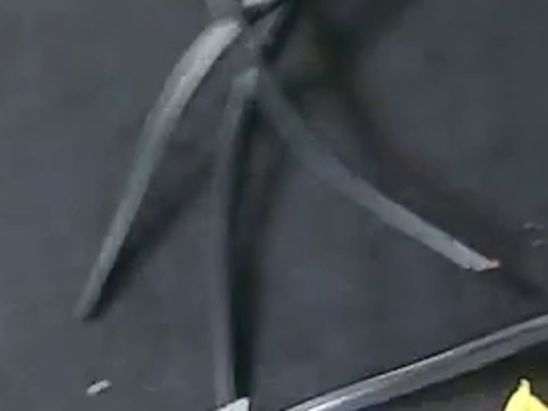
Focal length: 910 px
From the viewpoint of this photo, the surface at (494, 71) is 0.161 m away.
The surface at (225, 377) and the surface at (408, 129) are 0.058 m apart.
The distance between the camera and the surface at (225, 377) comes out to 0.173 m.
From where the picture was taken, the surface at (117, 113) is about 0.208 m away.
